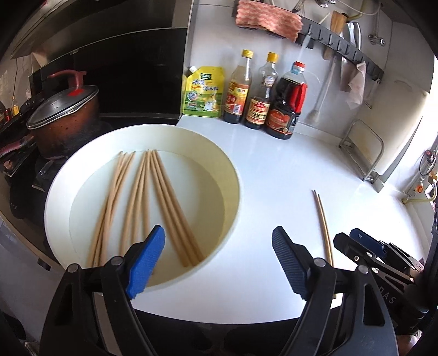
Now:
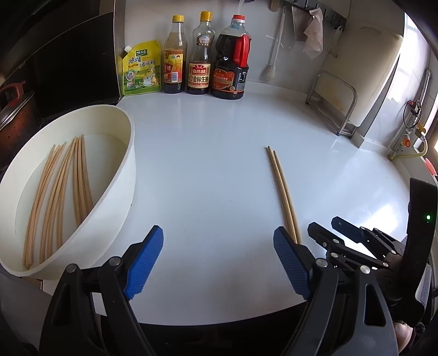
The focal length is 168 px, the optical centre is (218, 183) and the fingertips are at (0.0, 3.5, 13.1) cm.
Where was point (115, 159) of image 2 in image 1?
[201, 183]
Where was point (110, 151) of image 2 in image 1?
[192, 173]
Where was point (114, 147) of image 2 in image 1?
[194, 170]
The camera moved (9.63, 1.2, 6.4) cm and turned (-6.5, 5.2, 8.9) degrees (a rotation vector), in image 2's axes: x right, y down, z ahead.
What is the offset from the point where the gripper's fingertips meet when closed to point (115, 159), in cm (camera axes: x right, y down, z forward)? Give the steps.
In image 1: (201, 183)
Lens distortion: too large to triangulate
Estimated depth ≈ 21.5 cm
Right of the camera ≈ -15.4 cm
Down from the camera ≈ -3.6 cm
From the fingertips = (right, down, depth) - fingertips = (-15.4, -3.6, 21.5) - (0.0, 3.5, 13.1) = (-15.4, -7.1, 8.4) cm
Between the fingers? no
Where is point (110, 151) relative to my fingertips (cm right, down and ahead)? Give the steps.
In image 1: (192, 173)
Lens distortion: too large to triangulate
Estimated depth ≈ 22.4 cm
Right of the camera ≈ -17.3 cm
Down from the camera ≈ -5.2 cm
From the fingertips = (right, down, depth) - fingertips = (-17.3, -5.2, 22.4) - (0.0, 3.5, 13.1) = (-17.3, -8.7, 9.3) cm
Between the fingers? no
